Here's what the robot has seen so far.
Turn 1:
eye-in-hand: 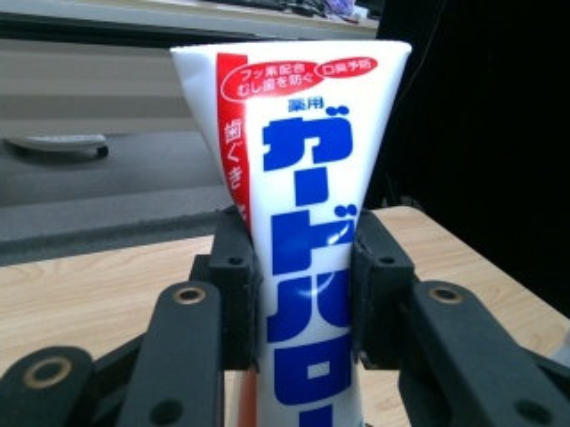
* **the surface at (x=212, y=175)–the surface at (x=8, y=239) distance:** 835 mm
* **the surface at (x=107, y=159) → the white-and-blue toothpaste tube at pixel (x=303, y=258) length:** 1754 mm
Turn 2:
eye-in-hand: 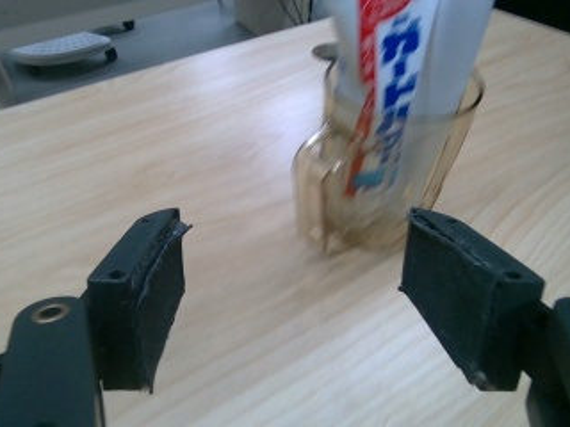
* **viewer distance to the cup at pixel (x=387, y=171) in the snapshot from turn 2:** 187 mm
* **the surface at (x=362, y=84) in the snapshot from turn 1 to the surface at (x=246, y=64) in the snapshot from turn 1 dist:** 25 mm
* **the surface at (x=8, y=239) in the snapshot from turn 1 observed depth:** 1114 mm
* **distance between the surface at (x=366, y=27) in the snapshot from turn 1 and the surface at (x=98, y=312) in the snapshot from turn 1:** 1492 mm
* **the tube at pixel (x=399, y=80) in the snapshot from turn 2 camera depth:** 167 mm
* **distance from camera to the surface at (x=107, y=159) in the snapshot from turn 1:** 1633 mm
